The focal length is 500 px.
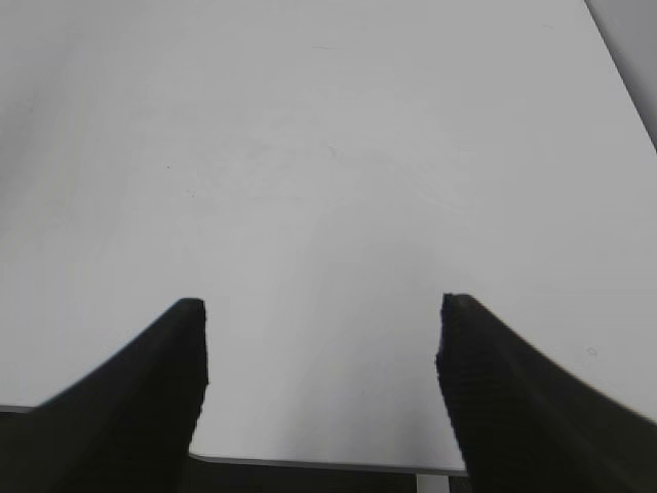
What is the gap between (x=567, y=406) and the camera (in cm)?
7.5

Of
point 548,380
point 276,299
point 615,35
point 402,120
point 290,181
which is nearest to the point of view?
point 548,380

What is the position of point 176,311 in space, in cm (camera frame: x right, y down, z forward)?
(-3.3, 1.8, 10.7)

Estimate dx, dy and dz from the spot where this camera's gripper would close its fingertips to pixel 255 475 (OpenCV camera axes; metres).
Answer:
(-0.046, 0.128, 0.193)

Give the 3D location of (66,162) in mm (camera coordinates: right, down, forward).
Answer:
(-241, -59, 463)

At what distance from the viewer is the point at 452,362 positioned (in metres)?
0.111

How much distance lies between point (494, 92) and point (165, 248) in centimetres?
36.7

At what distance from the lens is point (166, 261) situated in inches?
15.74

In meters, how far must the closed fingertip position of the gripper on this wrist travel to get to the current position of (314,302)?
0.261

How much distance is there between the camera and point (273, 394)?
0.337 metres

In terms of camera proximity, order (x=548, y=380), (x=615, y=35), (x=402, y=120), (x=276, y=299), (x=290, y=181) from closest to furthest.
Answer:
1. (x=548, y=380)
2. (x=276, y=299)
3. (x=290, y=181)
4. (x=402, y=120)
5. (x=615, y=35)

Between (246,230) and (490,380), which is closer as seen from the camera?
(490,380)

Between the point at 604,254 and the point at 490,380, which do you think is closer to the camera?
the point at 490,380

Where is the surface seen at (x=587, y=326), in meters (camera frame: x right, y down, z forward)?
(0.187, 0.072, 0.370)

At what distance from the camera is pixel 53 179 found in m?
0.451

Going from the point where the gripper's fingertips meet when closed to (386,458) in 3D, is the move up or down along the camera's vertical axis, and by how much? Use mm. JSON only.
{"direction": "down", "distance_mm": 118}

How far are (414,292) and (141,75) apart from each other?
37.5 centimetres

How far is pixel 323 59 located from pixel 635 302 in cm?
38.8

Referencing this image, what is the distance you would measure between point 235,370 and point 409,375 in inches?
4.69

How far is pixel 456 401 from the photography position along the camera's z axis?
0.362ft

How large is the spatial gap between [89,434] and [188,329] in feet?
0.118

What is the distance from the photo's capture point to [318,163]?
1.535 feet

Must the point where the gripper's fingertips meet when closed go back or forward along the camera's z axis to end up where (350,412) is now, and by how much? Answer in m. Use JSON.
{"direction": "forward", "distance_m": 0.210}

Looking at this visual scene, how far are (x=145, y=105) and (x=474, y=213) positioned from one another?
34.1cm

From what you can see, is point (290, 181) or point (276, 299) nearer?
point (276, 299)

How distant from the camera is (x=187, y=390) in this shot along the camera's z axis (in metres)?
0.103

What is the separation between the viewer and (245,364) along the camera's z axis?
0.349m
